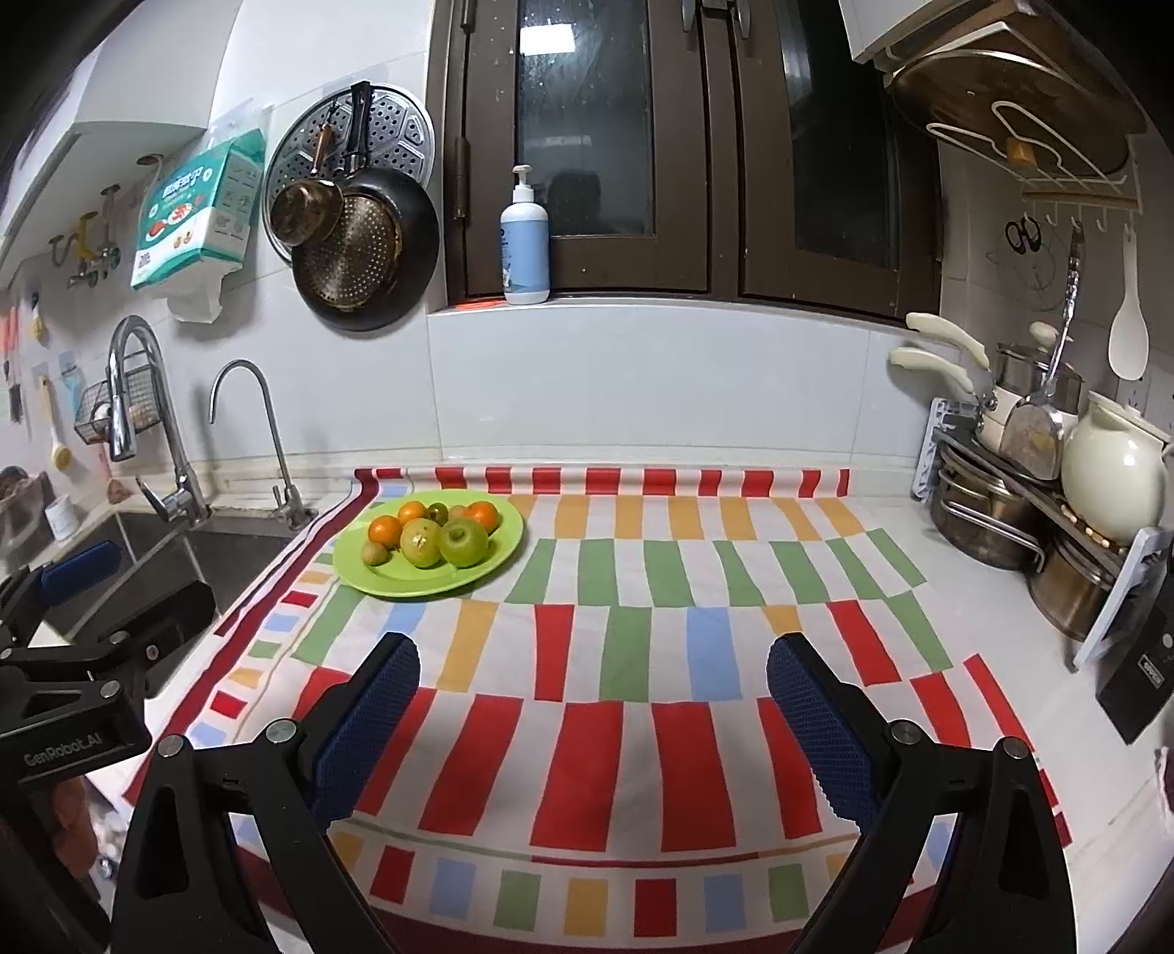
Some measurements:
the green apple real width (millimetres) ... 50
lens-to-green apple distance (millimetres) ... 423
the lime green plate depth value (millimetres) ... 463
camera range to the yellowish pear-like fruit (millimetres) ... 431
